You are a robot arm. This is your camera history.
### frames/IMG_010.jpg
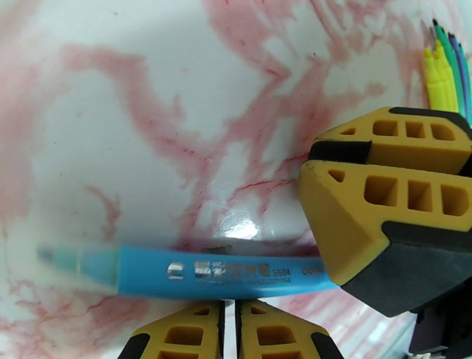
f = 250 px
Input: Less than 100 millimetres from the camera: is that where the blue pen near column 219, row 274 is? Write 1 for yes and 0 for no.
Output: 1
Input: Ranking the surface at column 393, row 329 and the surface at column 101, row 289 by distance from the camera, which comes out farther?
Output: the surface at column 393, row 329
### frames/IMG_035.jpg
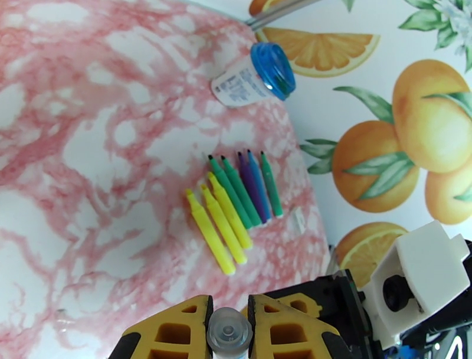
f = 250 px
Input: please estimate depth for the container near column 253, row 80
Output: approximately 326 millimetres
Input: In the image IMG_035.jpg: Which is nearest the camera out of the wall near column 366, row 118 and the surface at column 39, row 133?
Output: the surface at column 39, row 133
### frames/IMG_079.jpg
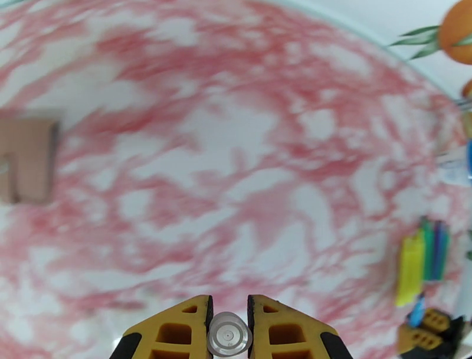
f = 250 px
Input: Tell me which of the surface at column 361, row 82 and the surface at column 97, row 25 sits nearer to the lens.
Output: the surface at column 97, row 25
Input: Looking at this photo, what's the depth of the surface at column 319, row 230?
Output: approximately 256 millimetres
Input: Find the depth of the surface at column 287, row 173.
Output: approximately 248 millimetres
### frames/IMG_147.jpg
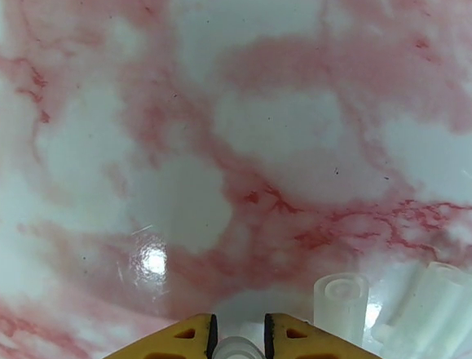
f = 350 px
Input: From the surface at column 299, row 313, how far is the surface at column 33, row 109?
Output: approximately 96 millimetres
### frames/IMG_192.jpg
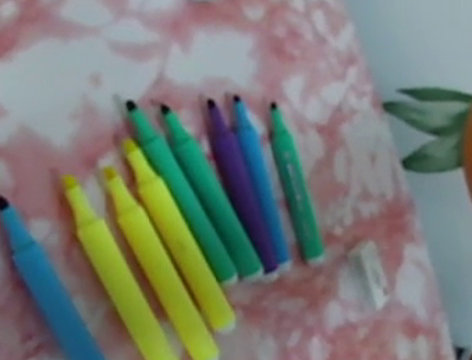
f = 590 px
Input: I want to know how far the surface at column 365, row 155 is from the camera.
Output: approximately 566 millimetres
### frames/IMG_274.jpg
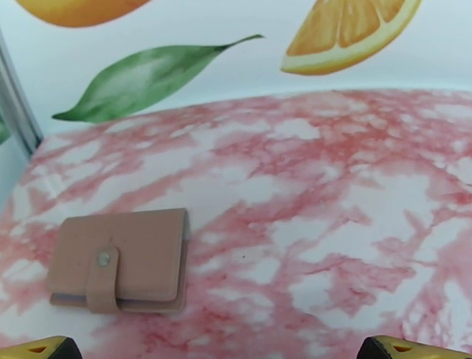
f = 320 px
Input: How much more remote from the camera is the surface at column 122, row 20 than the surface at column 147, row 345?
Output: approximately 171 millimetres
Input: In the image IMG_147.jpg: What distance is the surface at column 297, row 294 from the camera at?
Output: approximately 94 millimetres
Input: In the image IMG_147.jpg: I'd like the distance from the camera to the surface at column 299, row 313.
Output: approximately 96 millimetres
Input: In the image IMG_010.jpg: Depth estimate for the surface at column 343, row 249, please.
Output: approximately 62 millimetres
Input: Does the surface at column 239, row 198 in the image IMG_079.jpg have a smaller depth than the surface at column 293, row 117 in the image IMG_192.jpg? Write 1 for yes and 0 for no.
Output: 1
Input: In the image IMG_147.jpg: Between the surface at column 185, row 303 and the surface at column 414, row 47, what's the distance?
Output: approximately 94 millimetres
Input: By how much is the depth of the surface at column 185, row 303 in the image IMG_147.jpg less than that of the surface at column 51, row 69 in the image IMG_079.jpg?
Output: 85 millimetres
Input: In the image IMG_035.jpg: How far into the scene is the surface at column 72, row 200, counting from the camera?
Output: approximately 178 millimetres
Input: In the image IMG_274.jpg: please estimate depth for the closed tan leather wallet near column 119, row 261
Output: approximately 202 millimetres
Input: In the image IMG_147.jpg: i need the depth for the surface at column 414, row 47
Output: approximately 73 millimetres
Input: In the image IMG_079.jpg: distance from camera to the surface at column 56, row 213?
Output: approximately 181 millimetres
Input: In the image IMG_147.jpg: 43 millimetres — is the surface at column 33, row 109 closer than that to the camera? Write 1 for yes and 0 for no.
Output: 0
